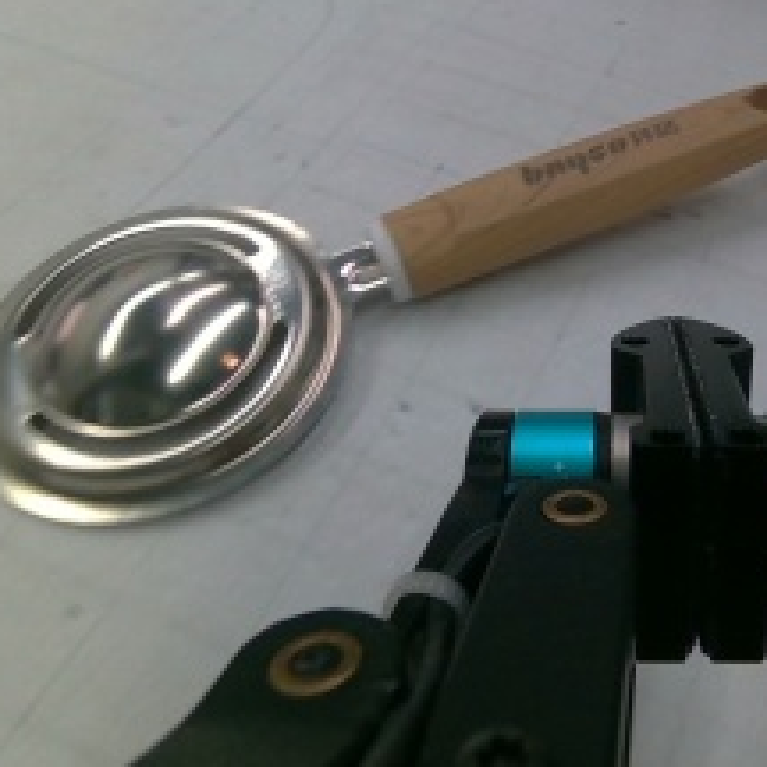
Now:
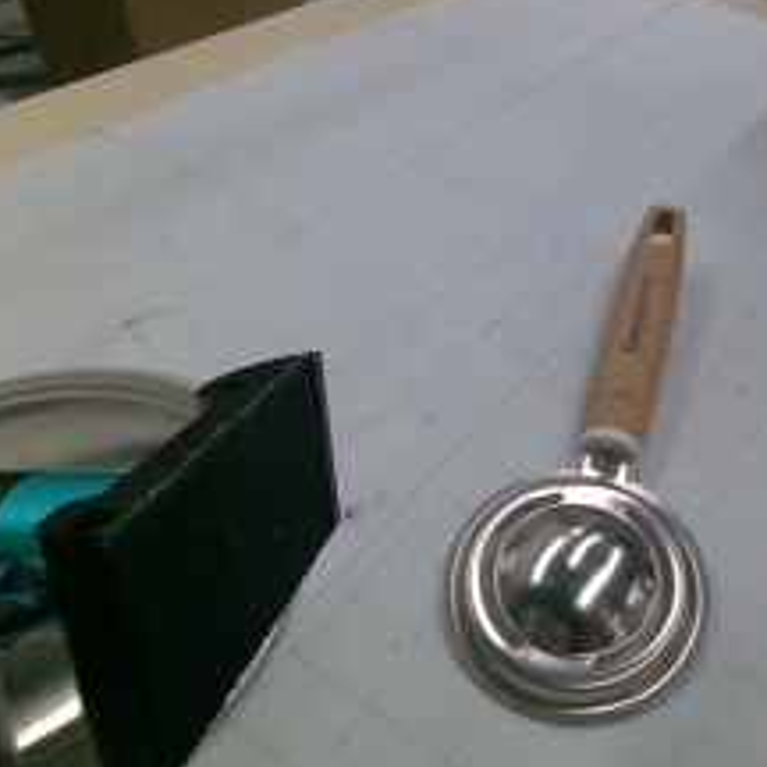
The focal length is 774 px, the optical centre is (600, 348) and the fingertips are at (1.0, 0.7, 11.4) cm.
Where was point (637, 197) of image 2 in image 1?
out of view
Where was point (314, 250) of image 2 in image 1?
out of view
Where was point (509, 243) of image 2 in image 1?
[258, 4]
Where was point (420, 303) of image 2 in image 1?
[119, 98]
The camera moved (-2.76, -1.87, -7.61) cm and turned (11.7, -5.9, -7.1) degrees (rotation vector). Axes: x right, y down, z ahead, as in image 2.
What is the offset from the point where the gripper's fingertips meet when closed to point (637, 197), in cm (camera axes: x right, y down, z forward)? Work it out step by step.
Match in image 1: out of view, so can't triangulate
Depth ≈ 37.1 cm
Right of the camera = (x - centre x) × depth / focal length = (637 - 600) × 37.1 / 774 = 1.8 cm
Down from the camera = (y - centre y) × depth / focal length = (197 - 348) × 37.1 / 774 = -7.2 cm
From the fingertips = (right, down, depth) - fingertips = (1.8, -7.2, 37.1) - (1.0, 0.7, 11.4) = (0.8, -7.9, 25.7) cm
Would closing now pinch that exact spot? no
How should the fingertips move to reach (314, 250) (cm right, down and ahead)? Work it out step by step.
Match in image 1: out of view, so can't triangulate
Depth ≈ 31.5 cm
Right of the camera = (x - centre x) × depth / focal length = (314 - 600) × 31.5 / 774 = -11.6 cm
Down from the camera = (y - centre y) × depth / focal length = (250 - 348) × 31.5 / 774 = -4.0 cm
From the fingertips = (right, down, depth) - fingertips = (-11.6, -4.0, 31.5) - (1.0, 0.7, 11.4) = (-12.6, -4.7, 20.1) cm
Would closing now pinch that exact spot? no
